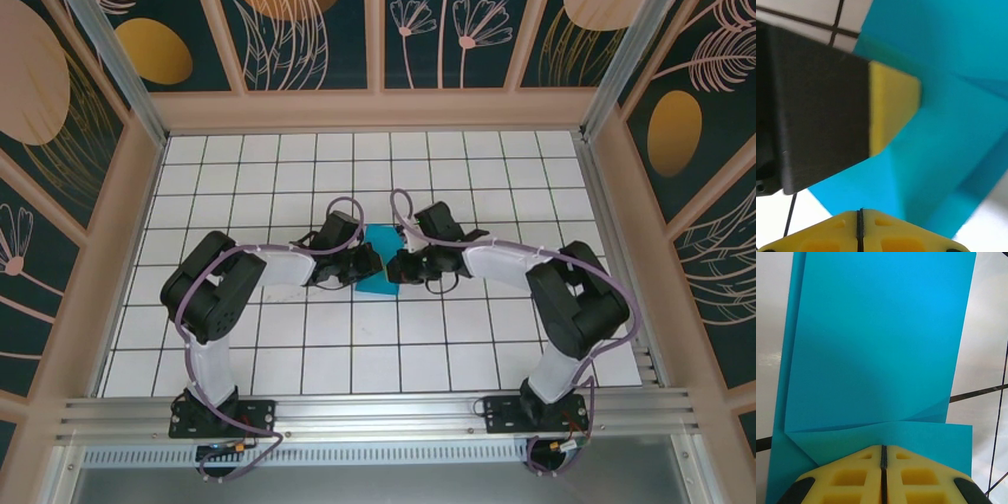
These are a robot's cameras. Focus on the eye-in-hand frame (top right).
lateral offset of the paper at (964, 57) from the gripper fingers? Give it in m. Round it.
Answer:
It comes to 0.04 m to the right.
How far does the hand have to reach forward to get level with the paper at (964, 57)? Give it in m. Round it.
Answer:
The paper at (964, 57) is 0.04 m ahead.
